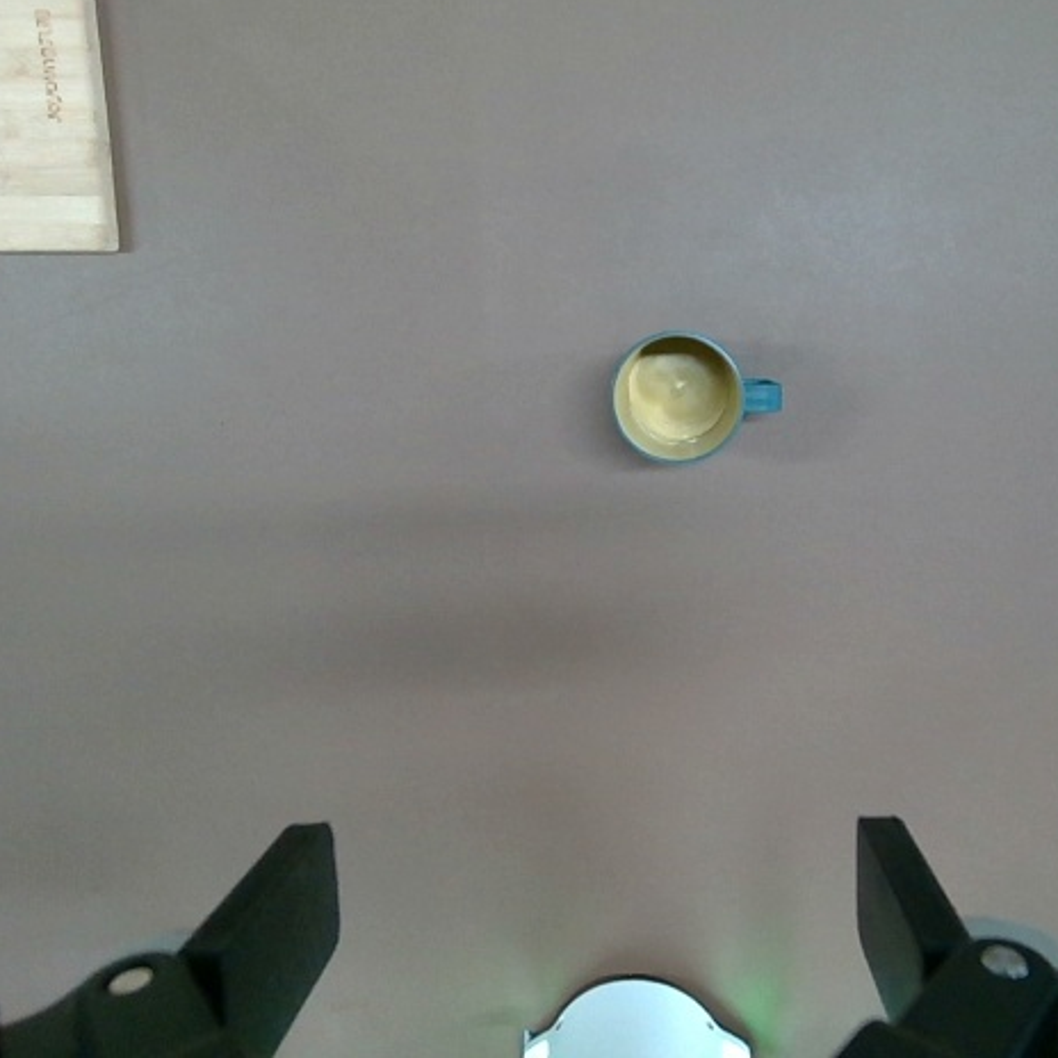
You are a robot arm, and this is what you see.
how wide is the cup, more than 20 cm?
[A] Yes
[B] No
[B]
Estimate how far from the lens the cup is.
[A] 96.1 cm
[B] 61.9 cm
[B]
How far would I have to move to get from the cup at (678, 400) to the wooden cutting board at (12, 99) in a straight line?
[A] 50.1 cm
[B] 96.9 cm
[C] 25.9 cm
[A]
